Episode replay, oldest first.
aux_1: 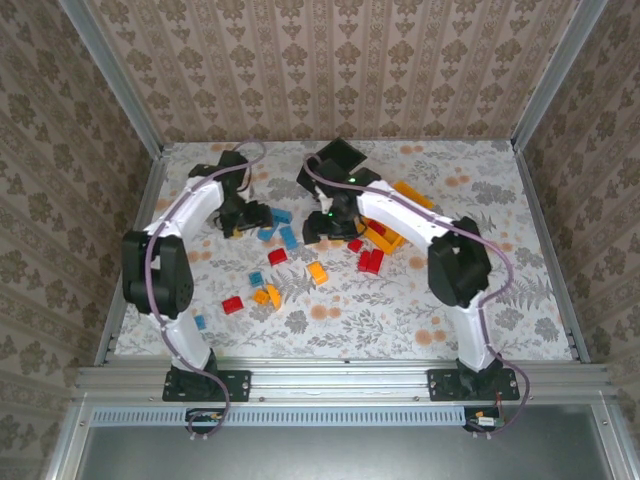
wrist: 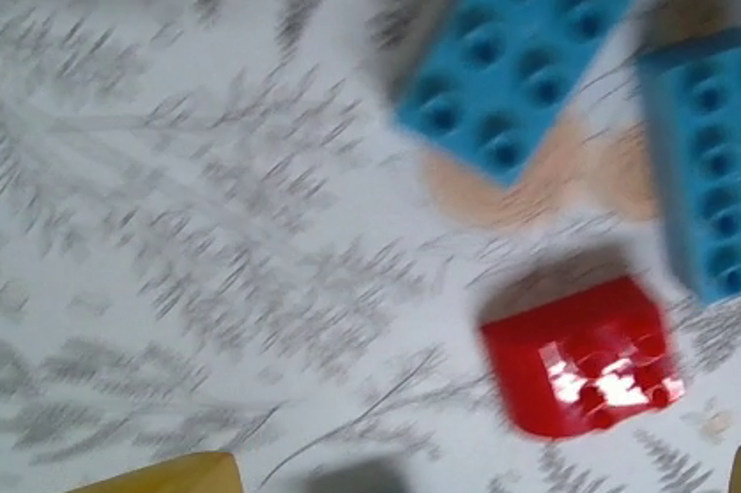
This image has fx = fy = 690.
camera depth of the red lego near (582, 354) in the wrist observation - 6.9 inches
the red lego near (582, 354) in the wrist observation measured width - 1.8 inches
